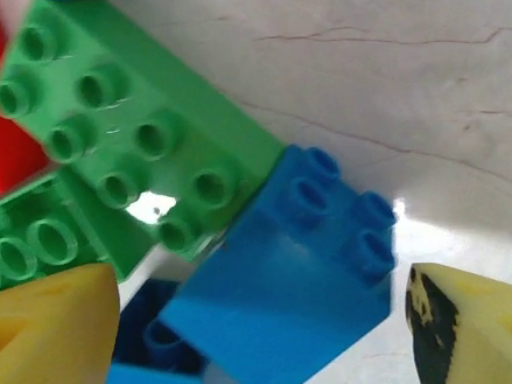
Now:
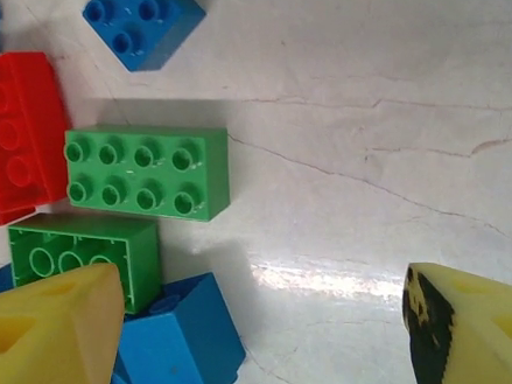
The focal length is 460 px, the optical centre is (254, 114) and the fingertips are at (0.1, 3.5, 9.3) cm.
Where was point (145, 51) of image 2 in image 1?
out of view
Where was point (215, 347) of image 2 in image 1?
out of view
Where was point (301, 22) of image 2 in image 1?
out of view
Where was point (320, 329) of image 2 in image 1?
[381, 363]
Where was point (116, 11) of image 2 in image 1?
out of view
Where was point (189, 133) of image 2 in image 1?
[169, 100]
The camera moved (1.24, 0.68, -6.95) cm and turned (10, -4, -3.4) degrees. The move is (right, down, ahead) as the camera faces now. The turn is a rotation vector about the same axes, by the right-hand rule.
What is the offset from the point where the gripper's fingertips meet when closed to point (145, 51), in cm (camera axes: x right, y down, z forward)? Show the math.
Match in image 1: out of view, so can't triangulate
Estimated depth ≈ 16.6 cm
Right of the camera = (x − centre x) × depth ÷ focal length = (145 − 254) × 16.6 ÷ 460 = -3.9 cm
Down from the camera = (y − centre y) × depth ÷ focal length = (51 − 114) × 16.6 ÷ 460 = -2.3 cm
From the fingertips = (right, down, depth) − fingertips = (-3.9, -2.3, 16.6) − (0.1, 3.5, 9.3) = (-4.0, -5.8, 7.3) cm
Would closing now pinch that exact spot? no
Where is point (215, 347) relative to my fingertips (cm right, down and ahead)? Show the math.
Match in image 1: out of view, so can't triangulate
Estimated depth ≈ 17.4 cm
Right of the camera = (x − centre x) × depth ÷ focal length = (215 − 254) × 17.4 ÷ 460 = -1.5 cm
Down from the camera = (y − centre y) × depth ÷ focal length = (347 − 114) × 17.4 ÷ 460 = 8.8 cm
From the fingertips = (right, down, depth) − fingertips = (-1.5, 8.8, 17.4) − (0.1, 3.5, 9.3) = (-1.6, 5.3, 8.1) cm
Would closing now pinch that exact spot? no
